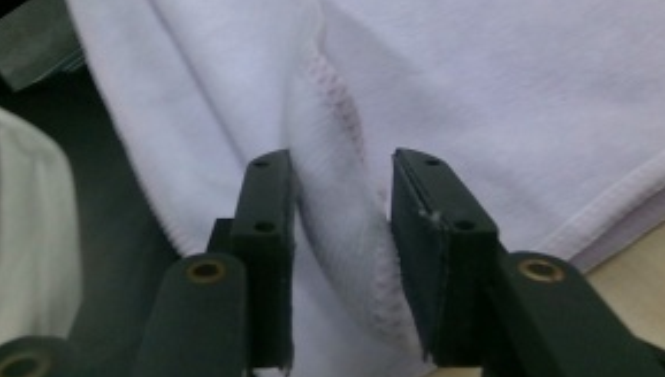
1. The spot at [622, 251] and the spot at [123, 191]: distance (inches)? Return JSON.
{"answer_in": 9.3}
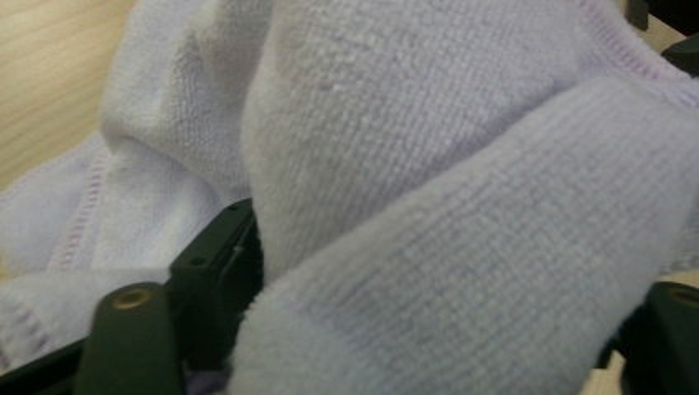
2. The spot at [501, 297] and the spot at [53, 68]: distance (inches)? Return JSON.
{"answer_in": 8.1}
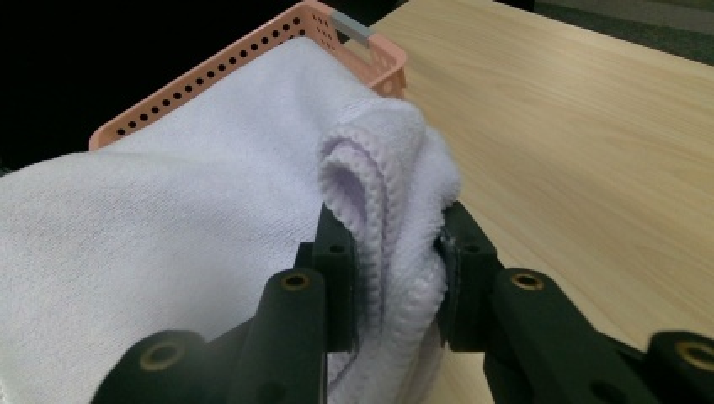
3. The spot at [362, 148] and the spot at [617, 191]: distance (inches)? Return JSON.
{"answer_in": 10.4}
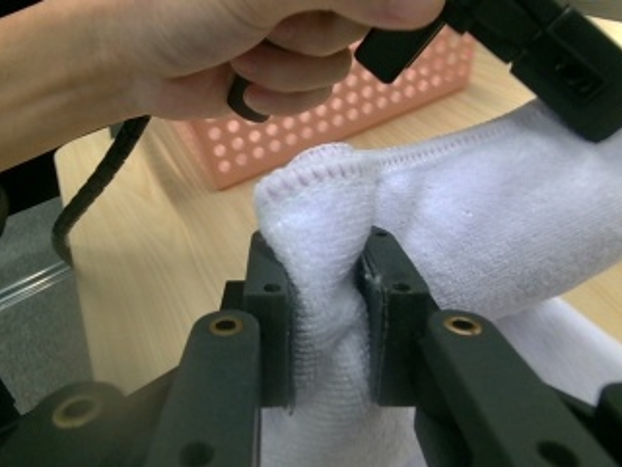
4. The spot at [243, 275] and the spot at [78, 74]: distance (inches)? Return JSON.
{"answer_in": 6.2}
